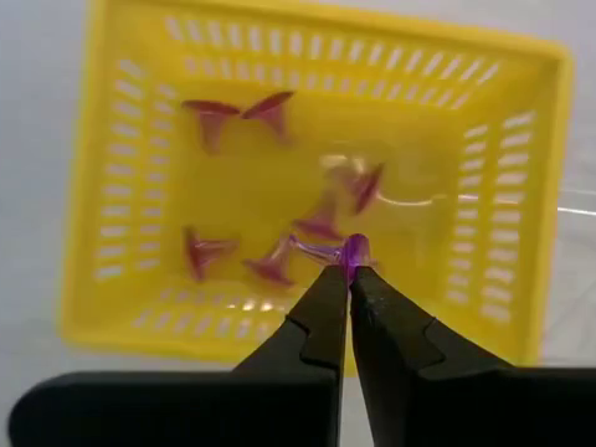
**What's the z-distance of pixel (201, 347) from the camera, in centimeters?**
13.0

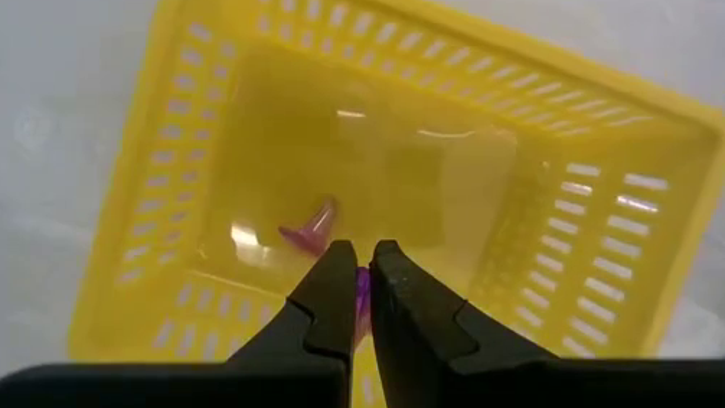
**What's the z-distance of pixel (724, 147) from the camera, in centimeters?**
13.2

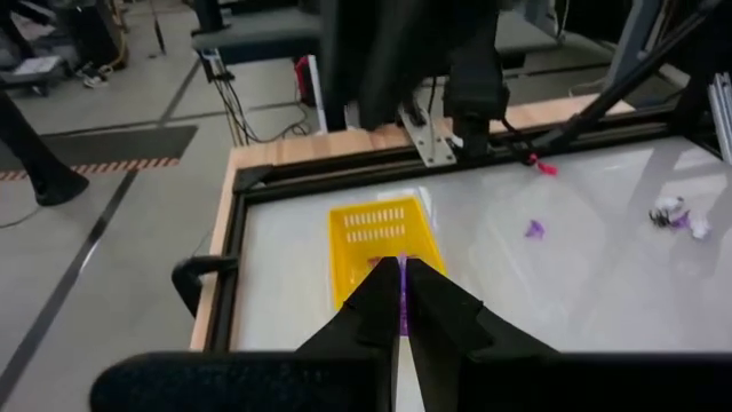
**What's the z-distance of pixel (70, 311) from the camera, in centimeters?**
147.4

